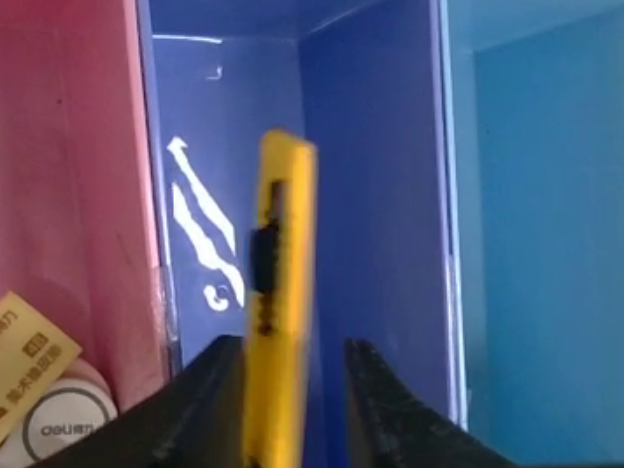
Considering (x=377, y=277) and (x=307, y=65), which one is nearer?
(x=377, y=277)

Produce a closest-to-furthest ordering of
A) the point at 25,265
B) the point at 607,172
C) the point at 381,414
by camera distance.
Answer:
the point at 381,414
the point at 25,265
the point at 607,172

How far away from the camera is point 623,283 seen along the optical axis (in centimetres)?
21.1

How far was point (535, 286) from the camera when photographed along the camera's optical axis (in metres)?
0.241

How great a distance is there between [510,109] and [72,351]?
6.65 inches

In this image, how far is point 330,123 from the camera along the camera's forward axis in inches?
8.29

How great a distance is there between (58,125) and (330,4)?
81mm

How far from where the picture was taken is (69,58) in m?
0.181

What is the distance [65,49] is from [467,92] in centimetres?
14.4

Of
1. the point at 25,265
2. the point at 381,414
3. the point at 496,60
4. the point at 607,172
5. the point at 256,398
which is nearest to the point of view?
the point at 381,414

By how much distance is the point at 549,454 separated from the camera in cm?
24.0

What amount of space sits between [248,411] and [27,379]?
0.050 metres

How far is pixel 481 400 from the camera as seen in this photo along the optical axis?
10.37 inches

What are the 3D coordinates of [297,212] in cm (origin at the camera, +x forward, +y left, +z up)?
(14.5, 0.3, 0.4)

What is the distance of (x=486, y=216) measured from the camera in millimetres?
259

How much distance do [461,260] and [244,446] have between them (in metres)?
0.142

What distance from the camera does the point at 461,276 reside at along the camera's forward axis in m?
0.259

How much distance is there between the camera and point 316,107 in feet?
0.712

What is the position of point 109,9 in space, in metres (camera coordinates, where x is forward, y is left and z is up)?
(0.142, 0.041, 0.045)

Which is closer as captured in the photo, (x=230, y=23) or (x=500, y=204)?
(x=230, y=23)

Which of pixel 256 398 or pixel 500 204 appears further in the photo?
pixel 500 204

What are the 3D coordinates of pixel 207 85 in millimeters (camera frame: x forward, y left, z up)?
(212, 32, 45)

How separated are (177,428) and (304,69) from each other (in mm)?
151
